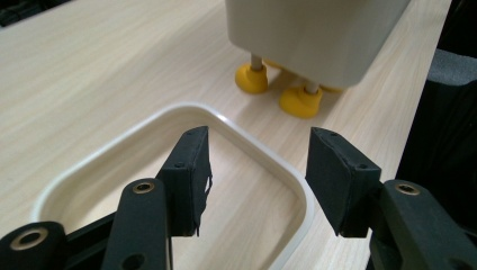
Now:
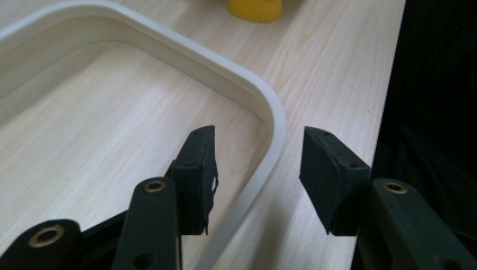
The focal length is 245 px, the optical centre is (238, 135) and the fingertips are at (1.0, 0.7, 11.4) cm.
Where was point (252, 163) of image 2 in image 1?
[290, 226]
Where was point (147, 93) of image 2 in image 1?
[219, 167]
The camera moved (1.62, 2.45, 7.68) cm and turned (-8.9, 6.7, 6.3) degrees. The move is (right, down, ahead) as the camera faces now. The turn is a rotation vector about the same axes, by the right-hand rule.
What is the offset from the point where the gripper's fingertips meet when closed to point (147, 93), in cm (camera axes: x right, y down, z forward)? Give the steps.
Match in image 1: (219, 167)
Lens distortion: small
Corrected for the turn = (219, 167) rotated by (8.9, -6.7, -6.3) degrees = (192, 132)
Parallax in x = 192 − 147 = 45 px
Pixels from centre = 192 − 238 = -46 px
Depth = (focal length × move right − pixels from centre × move ahead) ÷ parallax = (245 × 1.62 − (-46) × 7.68) ÷ 45 = (396.9 − (-353.28)) ÷ 45 = 750.18 ÷ 45 = 16.7 cm
Right of the camera = (x − centre x) × depth ÷ focal length = (147 − 238) × 16.7 ÷ 245 = -6.2 cm
Down from the camera = (y − centre y) × depth ÷ focal length = (93 − 135) × 16.7 ÷ 245 = -2.9 cm
Offset = (right, down, depth) − fingertips = (-6.2, -2.9, 16.7) − (1.0, 0.7, 11.4) = (-7.2, -3.6, 5.3) cm
Would the fingertips close on that exact spot? no
